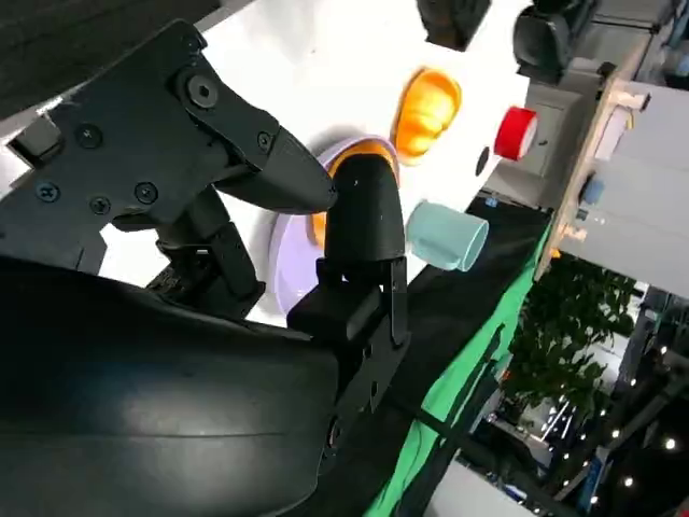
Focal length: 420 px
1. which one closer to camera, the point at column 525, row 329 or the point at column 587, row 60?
The point at column 587, row 60
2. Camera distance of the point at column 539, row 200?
2.06 m
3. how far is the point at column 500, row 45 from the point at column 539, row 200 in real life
1.63 m
